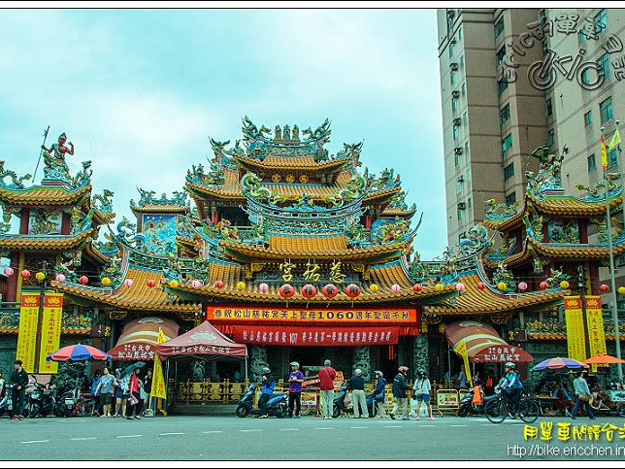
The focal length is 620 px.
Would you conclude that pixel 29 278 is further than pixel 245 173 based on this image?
No

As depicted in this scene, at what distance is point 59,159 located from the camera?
87.3 ft

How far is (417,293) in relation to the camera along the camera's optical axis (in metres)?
21.8

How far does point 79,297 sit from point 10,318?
3.09m

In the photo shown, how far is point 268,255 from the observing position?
2285 centimetres

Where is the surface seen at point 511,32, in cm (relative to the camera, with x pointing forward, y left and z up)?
(4528, -1453, 1472)

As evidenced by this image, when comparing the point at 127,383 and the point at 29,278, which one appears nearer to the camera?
the point at 127,383

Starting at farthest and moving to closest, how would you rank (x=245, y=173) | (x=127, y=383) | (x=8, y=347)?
(x=245, y=173)
(x=8, y=347)
(x=127, y=383)

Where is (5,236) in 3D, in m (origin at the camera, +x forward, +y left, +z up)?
(24.42, 12.29, -0.08)

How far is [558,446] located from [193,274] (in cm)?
1467

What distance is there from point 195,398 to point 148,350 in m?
2.24

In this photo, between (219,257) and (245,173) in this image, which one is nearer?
(219,257)

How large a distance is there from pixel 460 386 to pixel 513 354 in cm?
207

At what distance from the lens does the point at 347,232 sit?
2394 centimetres

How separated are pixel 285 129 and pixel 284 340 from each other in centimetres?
1475

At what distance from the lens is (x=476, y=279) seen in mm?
25252

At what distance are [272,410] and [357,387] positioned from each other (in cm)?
245

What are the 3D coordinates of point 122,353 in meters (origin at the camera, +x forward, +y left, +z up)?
(19.58, 6.06, -3.81)

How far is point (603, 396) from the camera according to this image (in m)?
20.6

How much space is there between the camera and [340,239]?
2479 cm

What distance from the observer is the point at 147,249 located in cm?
2561

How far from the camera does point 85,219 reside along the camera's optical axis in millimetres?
25266

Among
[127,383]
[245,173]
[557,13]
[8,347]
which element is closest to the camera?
[127,383]
